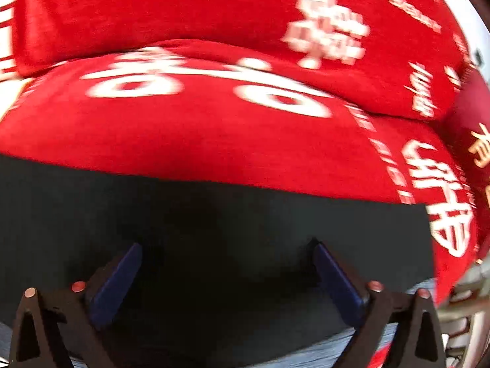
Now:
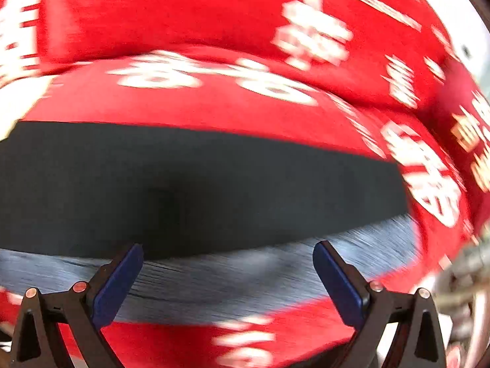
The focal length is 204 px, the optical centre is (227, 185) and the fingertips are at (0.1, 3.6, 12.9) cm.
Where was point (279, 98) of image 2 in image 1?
[286, 110]
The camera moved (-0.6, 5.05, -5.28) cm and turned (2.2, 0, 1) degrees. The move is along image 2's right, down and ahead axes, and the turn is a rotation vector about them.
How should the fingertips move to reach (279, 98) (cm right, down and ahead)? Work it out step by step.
Match in image 1: (286, 110)
Lens distortion: too large to triangulate
Depth ≈ 29.2 cm
Right of the camera ≈ 8.0 cm
Down from the camera ≈ -13.6 cm
From the fingertips = (right, down, depth) - fingertips = (8.0, -13.6, 29.2) - (0.1, 3.6, 12.9) = (7.9, -17.2, 16.3) cm
Between the fingers? no
